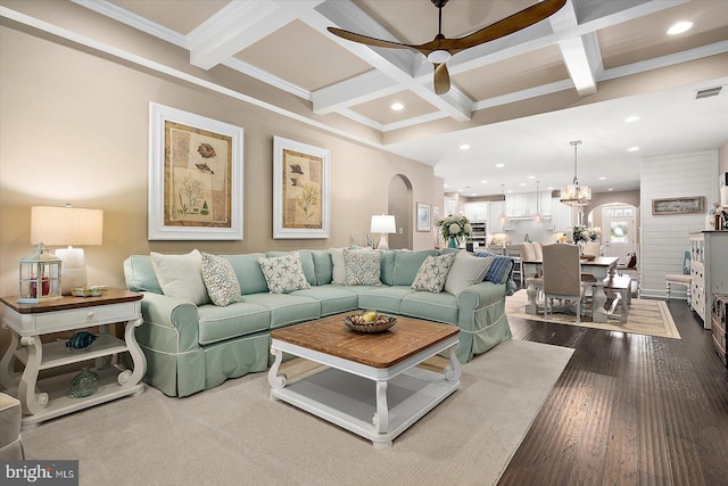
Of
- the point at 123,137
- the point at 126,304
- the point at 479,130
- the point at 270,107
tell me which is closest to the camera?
the point at 126,304

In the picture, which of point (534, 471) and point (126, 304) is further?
point (126, 304)

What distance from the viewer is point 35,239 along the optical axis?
94.5 inches

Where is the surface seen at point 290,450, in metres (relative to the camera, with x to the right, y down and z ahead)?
(-0.38, 1.07, 1.91)

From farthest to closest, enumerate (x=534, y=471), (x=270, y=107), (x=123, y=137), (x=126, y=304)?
(x=270, y=107), (x=123, y=137), (x=126, y=304), (x=534, y=471)

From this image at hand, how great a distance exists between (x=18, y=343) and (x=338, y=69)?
3.56m

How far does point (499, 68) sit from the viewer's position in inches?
154

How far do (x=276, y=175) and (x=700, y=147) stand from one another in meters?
6.84

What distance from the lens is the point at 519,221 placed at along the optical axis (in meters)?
12.1

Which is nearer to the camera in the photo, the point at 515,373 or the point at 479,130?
the point at 515,373

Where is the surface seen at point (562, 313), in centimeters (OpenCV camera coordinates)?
(288, 102, 536)

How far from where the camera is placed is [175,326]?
98.9 inches

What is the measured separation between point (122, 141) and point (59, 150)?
1.49 ft

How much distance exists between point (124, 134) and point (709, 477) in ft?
14.4

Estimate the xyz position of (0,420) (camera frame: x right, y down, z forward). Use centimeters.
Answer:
(-127, 62, 129)

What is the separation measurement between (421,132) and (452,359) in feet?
12.3

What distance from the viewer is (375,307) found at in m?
3.81

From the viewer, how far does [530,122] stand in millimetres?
4785

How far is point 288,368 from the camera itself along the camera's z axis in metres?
3.11

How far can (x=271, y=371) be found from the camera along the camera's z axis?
2.56 meters

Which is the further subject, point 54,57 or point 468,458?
point 54,57

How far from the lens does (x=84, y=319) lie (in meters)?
2.38

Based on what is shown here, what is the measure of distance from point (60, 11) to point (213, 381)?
2.89 metres
